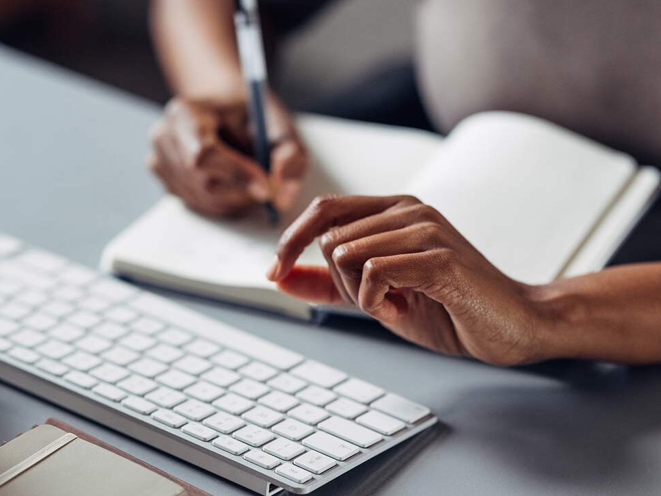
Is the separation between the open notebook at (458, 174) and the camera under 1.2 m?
Yep

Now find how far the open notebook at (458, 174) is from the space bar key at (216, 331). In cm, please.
15 cm

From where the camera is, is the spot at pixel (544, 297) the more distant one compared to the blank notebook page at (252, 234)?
Nope

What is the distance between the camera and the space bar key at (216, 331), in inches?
24 in

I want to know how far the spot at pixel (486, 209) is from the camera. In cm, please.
65 cm

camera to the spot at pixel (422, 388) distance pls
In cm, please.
59 cm

